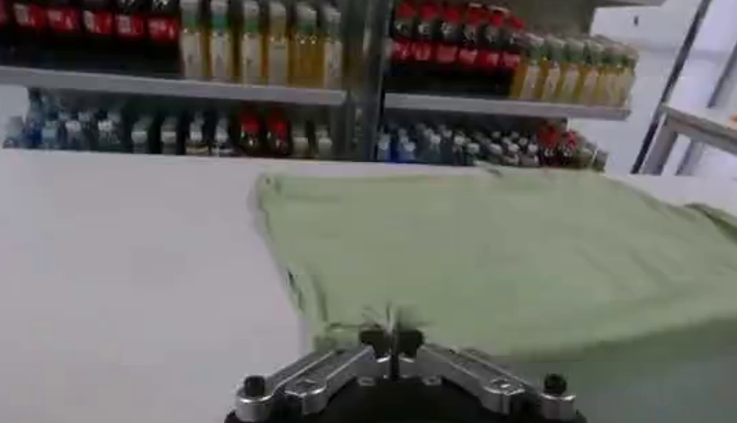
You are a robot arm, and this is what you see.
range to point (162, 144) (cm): 122
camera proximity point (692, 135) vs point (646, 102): point (692, 135)
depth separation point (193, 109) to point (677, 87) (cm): 86
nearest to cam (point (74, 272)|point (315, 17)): point (74, 272)
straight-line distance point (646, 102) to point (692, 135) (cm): 107
